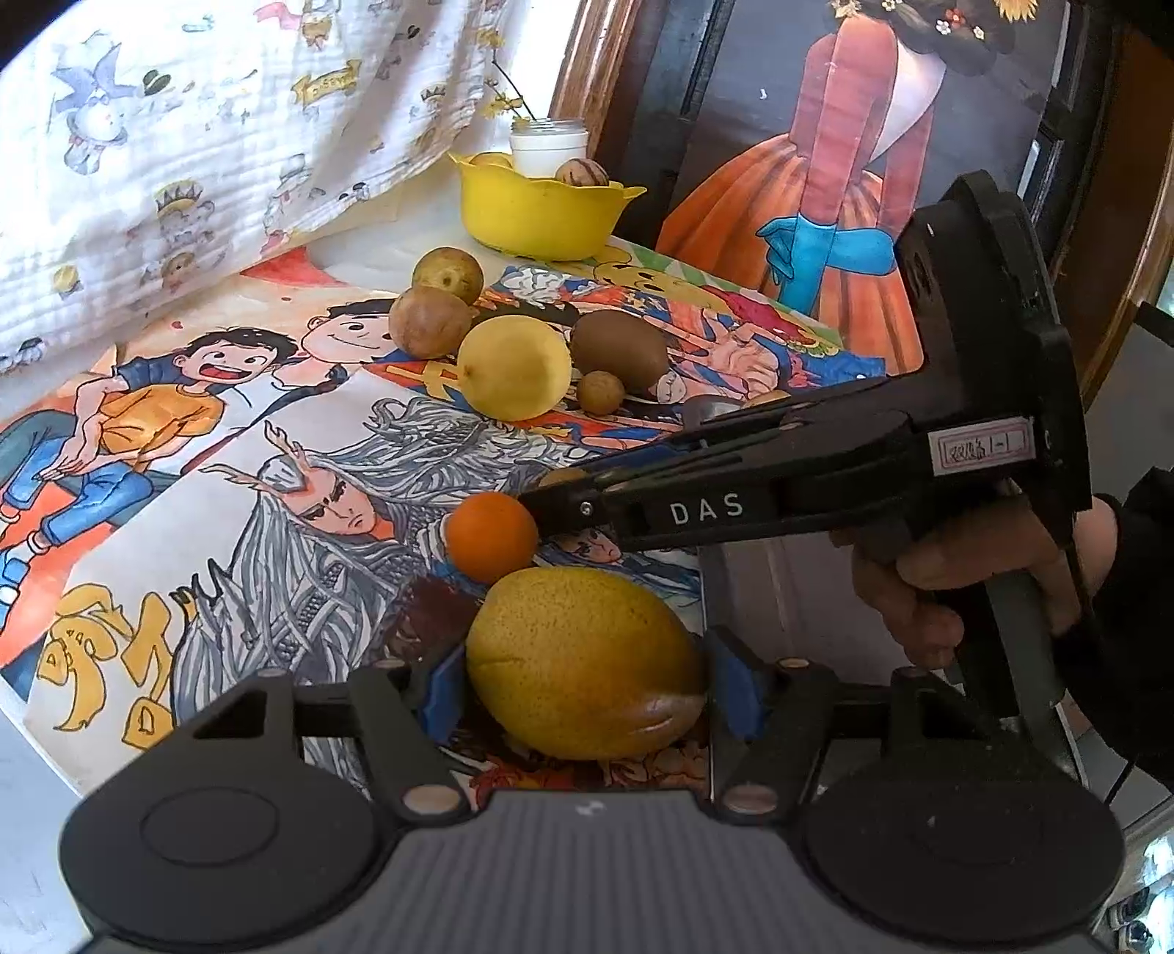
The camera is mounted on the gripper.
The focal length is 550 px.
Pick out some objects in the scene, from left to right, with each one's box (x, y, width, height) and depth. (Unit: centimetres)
1. illustrated poster: [0, 253, 881, 549]; 17.9 cm
2. painting of woman: [171, 396, 417, 388]; 17.2 cm
3. brown round fruit: [388, 286, 87, 74]; 28.6 cm
4. brown round fruit: [412, 247, 72, 58]; 33.7 cm
5. yellow plastic basket: [450, 153, 196, 108]; 47.8 cm
6. yellow round fruit: [457, 316, 115, 106]; 25.3 cm
7. yellow round fruit: [466, 567, 239, 193]; 12.1 cm
8. yellow round fruit: [469, 152, 44, 17]; 48.7 cm
9. white jar: [510, 119, 79, 59]; 45.4 cm
10. brown round fruit: [555, 158, 55, 28]; 44.5 cm
11. brown round fruit: [570, 309, 99, 86]; 31.8 cm
12. brown round fruit: [577, 371, 48, 46]; 30.0 cm
13. painting of woman: [657, 0, 381, 374]; 77.1 cm

